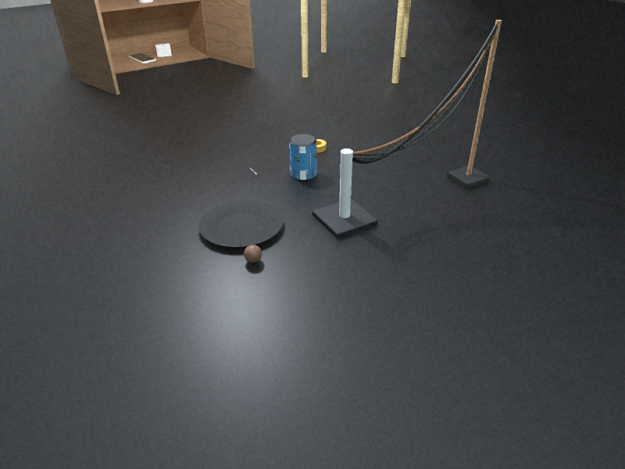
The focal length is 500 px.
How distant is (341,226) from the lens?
1.19 m

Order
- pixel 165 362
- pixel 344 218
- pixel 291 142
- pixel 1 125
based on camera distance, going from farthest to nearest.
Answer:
pixel 1 125 > pixel 291 142 > pixel 344 218 > pixel 165 362

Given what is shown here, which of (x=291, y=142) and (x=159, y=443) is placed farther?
(x=291, y=142)

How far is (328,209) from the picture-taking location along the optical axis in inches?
49.33

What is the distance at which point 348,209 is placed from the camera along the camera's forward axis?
1.21m

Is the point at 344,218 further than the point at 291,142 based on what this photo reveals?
No

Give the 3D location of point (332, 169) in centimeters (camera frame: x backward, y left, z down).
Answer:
(-145.6, -5.8, -18.9)

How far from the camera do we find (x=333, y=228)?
118.3cm

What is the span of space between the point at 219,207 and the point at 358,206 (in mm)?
350

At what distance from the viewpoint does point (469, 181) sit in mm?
1360

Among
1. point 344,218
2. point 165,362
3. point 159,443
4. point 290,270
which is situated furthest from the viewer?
point 344,218

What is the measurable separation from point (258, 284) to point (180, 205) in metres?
0.39

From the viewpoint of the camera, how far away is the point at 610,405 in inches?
31.49

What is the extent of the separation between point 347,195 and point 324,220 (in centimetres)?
8.4

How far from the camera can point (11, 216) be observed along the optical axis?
1.26m

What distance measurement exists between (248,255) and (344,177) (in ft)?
0.94

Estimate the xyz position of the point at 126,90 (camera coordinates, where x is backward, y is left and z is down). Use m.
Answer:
(-2.018, 0.745, -0.579)

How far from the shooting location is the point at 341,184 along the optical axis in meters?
1.17

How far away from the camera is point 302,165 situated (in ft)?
4.50

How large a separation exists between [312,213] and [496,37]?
60.0cm

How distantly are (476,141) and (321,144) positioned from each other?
1.509ft

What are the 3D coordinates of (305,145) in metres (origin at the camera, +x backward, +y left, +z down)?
(-1.339, 0.020, -0.236)
